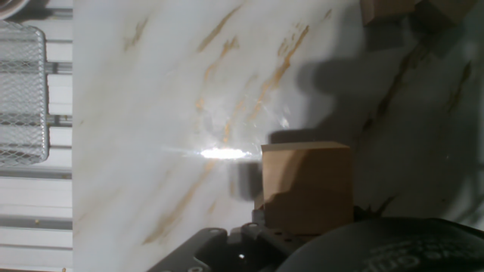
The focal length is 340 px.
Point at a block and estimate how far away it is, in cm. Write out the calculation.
Pixel: (306, 199)
Endpoints: (263, 188), (352, 188)
Apparent size = 352 - 263 = 89 px
Real size ≈ 4.9 cm
Distance from the camera = focal length · real size / apparent size = 340 · 4.9 / 89 = 18.7 cm
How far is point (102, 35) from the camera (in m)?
0.288
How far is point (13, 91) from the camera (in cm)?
29.4
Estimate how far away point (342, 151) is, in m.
0.190
